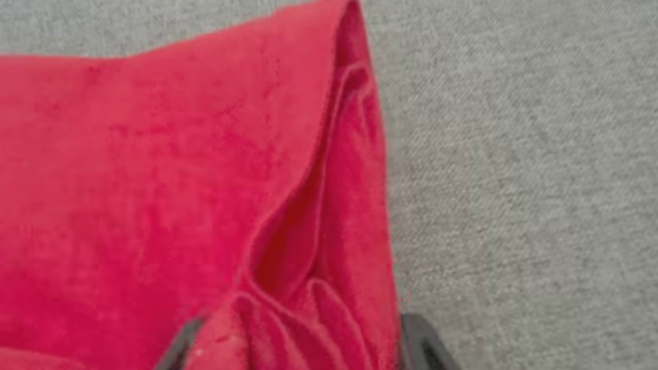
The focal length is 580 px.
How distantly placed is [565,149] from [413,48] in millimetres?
41

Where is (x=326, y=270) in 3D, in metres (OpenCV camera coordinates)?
(0.000, 0.015, 0.099)

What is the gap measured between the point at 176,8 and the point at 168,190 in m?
0.064

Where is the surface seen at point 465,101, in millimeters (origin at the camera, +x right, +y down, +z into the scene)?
(29, -17, 127)

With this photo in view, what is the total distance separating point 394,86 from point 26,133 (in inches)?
3.00

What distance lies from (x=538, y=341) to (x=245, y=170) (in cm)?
6.0

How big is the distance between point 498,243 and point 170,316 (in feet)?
0.197

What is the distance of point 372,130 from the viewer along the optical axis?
0.112 meters

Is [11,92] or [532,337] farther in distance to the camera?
[11,92]

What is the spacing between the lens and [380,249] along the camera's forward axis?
0.323 ft

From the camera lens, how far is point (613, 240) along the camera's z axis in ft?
0.346

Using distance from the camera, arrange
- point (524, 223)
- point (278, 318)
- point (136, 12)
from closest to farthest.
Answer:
point (278, 318) → point (524, 223) → point (136, 12)

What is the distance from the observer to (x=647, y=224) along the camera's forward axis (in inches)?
4.21

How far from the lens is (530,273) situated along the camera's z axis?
10.2 centimetres

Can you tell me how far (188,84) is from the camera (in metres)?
0.120

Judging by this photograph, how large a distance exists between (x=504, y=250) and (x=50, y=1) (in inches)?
5.23

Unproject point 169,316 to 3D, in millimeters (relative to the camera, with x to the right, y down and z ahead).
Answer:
(-27, 22, 96)

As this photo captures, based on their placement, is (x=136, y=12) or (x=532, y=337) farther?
(x=136, y=12)

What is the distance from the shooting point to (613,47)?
0.438 feet

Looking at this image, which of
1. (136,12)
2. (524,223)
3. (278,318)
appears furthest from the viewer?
(136,12)

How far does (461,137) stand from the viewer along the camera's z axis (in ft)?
0.398

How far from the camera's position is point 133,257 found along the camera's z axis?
101 millimetres

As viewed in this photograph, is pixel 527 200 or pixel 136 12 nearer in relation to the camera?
pixel 527 200
